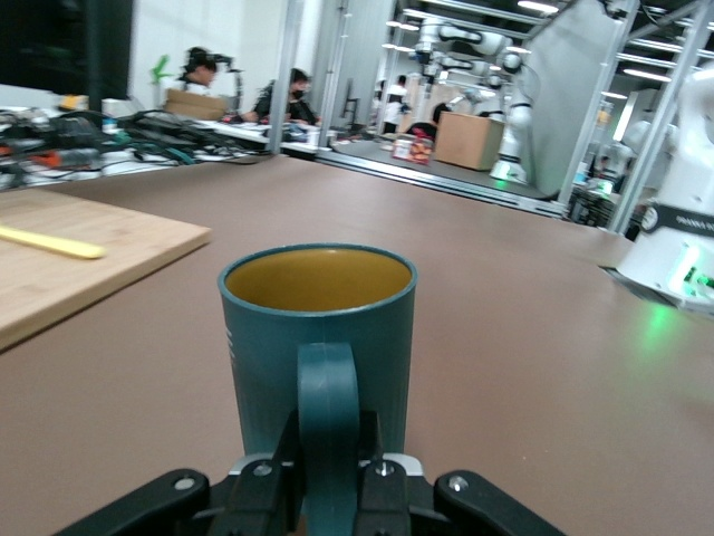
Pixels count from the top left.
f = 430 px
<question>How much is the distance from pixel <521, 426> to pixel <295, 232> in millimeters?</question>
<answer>439 millimeters</answer>
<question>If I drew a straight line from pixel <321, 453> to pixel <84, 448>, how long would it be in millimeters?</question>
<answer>156 millimeters</answer>
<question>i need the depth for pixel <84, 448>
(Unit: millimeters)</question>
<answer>215 millimeters</answer>
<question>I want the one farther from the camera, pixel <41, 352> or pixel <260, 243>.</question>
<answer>pixel <260, 243></answer>
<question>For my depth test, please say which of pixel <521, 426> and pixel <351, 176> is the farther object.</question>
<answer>pixel <351, 176></answer>
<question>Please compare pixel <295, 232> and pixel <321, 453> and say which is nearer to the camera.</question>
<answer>pixel <321, 453></answer>
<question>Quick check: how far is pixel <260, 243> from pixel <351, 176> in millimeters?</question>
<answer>837 millimeters</answer>
